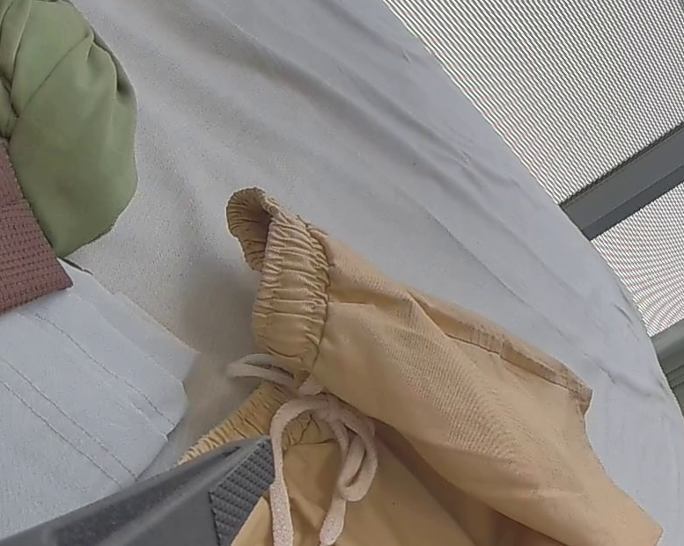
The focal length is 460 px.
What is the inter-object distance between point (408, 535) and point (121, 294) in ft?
0.58

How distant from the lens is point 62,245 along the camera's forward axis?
0.18 meters

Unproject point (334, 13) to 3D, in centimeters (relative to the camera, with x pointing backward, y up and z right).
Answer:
(-56.9, 34.9, -2.6)

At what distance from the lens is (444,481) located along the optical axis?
24.6 cm

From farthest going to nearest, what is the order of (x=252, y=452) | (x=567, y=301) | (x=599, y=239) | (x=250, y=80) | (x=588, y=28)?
(x=599, y=239)
(x=588, y=28)
(x=567, y=301)
(x=250, y=80)
(x=252, y=452)

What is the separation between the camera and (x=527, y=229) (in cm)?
76.0

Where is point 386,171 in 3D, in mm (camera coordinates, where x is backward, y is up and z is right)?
(-443, 99, 41)

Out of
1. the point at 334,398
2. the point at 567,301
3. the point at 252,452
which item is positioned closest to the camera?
the point at 252,452

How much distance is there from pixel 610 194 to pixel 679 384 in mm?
1023

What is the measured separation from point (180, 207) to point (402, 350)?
14.0 cm

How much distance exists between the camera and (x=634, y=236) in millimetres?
1301

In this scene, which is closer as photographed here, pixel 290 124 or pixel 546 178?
pixel 290 124

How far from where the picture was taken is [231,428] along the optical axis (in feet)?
0.64

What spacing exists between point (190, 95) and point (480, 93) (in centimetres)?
106.3

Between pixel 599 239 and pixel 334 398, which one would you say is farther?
pixel 599 239

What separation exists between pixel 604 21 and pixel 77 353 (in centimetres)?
131.4

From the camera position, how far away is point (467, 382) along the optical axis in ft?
0.66

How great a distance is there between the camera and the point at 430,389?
7.51 inches

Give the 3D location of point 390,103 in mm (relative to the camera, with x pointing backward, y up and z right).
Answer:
(-549, 213, 55)

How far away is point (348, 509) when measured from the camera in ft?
0.67

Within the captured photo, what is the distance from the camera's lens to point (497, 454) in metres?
0.20

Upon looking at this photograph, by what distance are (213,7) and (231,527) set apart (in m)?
0.38
